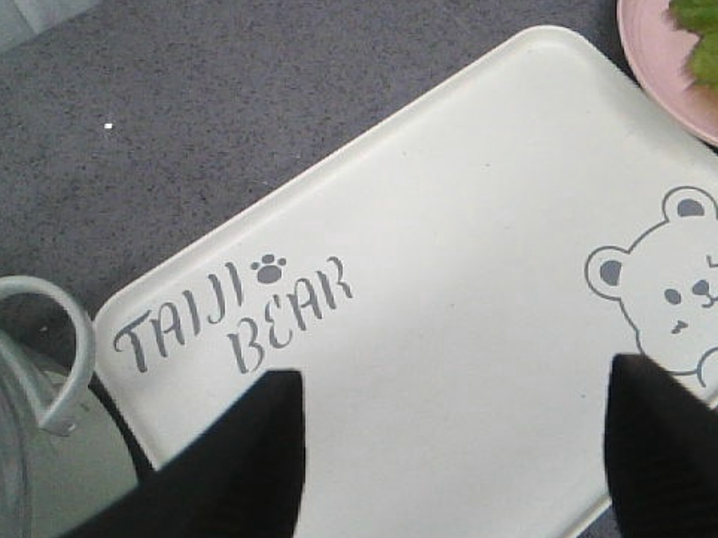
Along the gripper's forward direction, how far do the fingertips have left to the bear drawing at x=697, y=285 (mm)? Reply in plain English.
To be level with the bear drawing at x=697, y=285, the gripper must still advance 300 mm.
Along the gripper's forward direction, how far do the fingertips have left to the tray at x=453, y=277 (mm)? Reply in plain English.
To be level with the tray at x=453, y=277, the gripper must still advance 304 mm.
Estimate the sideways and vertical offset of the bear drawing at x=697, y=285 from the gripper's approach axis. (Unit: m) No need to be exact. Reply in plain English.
The in-plane displacement from the gripper axis to the bear drawing at x=697, y=285 amounts to 0.15 m right and 0.13 m down.
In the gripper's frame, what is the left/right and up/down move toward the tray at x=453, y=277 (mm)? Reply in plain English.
To line the gripper up with the tray at x=453, y=277 in its own frame, it should move 6 mm right and 124 mm down.
